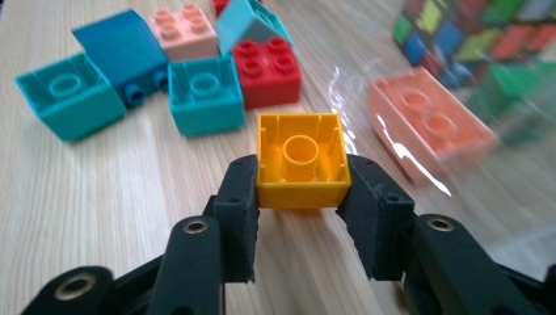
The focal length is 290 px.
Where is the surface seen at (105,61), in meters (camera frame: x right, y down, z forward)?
(-0.082, -0.046, 0.136)

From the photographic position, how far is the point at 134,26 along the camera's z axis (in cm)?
14.0

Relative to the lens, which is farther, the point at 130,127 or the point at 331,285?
the point at 130,127

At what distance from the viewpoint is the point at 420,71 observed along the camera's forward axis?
0.137 metres

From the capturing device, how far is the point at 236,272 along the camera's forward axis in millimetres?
72

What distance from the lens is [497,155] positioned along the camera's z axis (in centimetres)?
13.9

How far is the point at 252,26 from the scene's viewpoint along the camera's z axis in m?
0.148

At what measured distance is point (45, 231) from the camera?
114 millimetres

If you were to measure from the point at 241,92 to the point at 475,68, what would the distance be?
0.126 meters

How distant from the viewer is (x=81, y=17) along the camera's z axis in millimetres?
198

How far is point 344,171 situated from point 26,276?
0.121m

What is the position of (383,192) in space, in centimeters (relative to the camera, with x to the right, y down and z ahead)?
(2.6, 0.9, 7.1)

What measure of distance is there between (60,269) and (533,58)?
0.245 meters

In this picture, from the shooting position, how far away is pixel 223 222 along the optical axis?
0.069 m

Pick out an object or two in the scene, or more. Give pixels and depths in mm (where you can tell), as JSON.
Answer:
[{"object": "orange brick", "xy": [430, 121], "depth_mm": 122}, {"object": "yellow brick", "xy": [302, 160]}]

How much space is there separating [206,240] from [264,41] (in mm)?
124

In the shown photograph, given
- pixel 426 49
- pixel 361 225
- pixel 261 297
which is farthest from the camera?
pixel 426 49

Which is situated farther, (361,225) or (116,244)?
(116,244)
